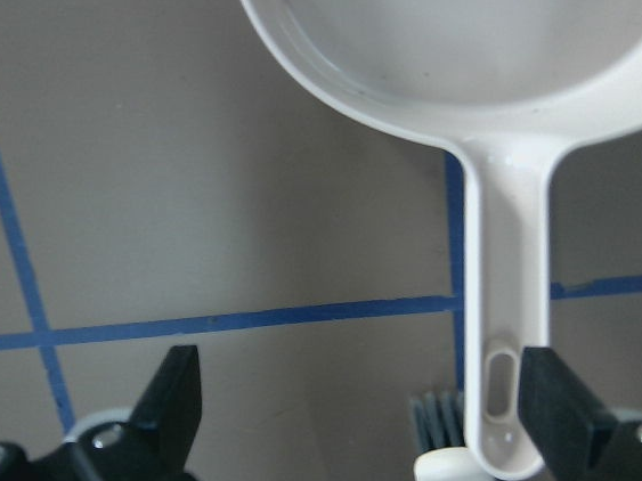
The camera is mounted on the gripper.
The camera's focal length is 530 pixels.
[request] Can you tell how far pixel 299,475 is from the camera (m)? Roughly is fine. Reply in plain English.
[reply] The distance from the camera to pixel 299,475 is 0.31 metres.
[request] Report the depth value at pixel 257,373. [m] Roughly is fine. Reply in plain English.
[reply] From the viewpoint of this photo, pixel 257,373 is 0.30 metres away.
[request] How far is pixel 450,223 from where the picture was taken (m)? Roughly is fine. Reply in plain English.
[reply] Pixel 450,223 has a depth from the camera of 0.28 metres.
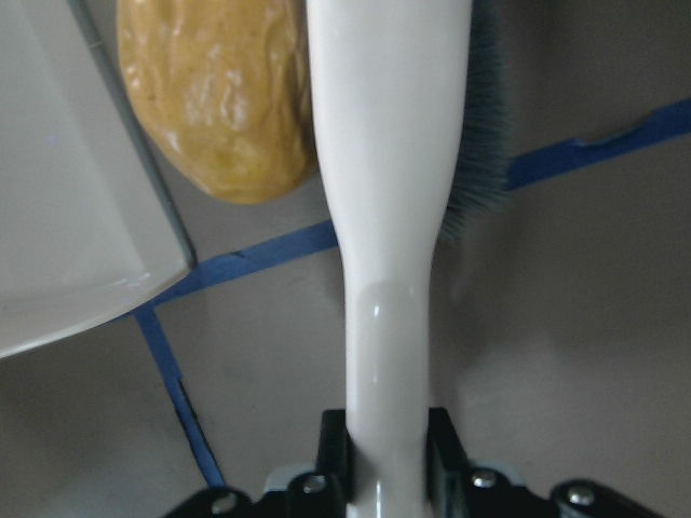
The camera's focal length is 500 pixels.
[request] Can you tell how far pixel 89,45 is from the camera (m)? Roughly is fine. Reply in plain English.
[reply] The distance from the camera to pixel 89,45 is 0.18 metres.
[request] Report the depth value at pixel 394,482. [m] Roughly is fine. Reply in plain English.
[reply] From the viewpoint of this photo, pixel 394,482 is 0.14 metres away.
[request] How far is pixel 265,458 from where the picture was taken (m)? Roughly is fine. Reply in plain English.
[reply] Pixel 265,458 has a depth from the camera of 0.21 metres.
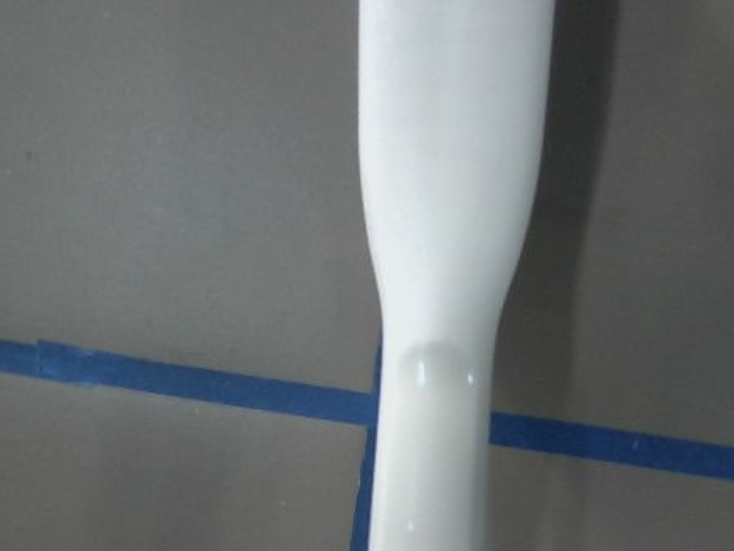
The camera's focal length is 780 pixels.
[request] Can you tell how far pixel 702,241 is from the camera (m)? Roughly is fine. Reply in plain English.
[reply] The distance from the camera to pixel 702,241 is 0.20 metres.
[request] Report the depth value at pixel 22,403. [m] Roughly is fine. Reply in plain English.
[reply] From the viewpoint of this photo, pixel 22,403 is 0.23 metres away.
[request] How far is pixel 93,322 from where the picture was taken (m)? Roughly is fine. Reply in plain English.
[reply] Pixel 93,322 has a depth from the camera of 0.23 metres.
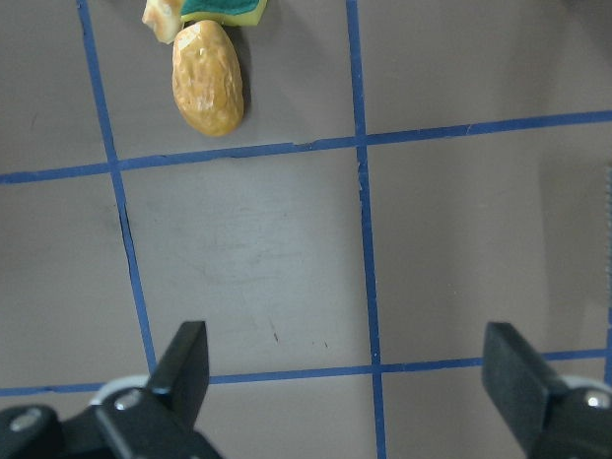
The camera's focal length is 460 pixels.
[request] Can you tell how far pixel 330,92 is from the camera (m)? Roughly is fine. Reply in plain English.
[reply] The distance from the camera to pixel 330,92 is 0.42 metres.
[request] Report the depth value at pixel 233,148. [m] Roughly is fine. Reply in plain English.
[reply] From the viewpoint of this photo, pixel 233,148 is 0.43 metres away.
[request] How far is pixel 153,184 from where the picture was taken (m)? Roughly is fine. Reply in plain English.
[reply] Pixel 153,184 has a depth from the camera of 0.44 metres.
